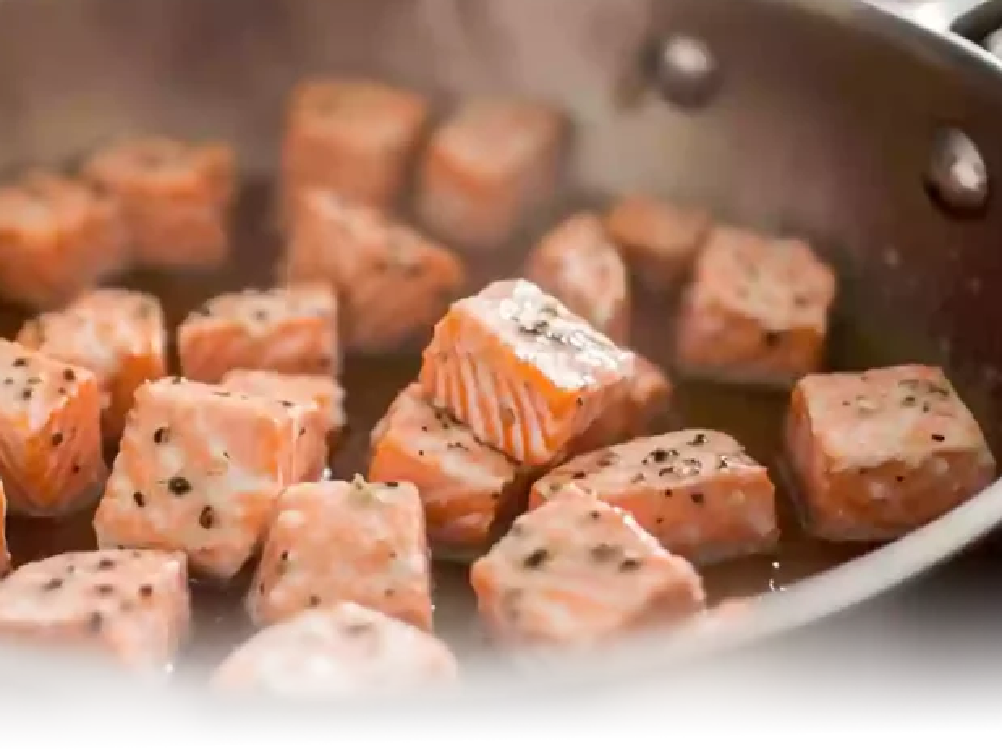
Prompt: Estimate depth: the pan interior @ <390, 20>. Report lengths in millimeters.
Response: 514 mm.

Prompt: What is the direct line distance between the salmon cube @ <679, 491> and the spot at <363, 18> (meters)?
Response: 0.145 m.

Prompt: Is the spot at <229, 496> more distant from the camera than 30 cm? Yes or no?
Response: Yes.

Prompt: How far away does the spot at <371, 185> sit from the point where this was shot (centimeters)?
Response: 50.8 cm.

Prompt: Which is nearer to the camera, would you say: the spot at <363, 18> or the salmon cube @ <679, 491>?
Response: The salmon cube @ <679, 491>.

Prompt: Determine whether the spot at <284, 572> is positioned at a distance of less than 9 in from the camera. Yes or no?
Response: No.

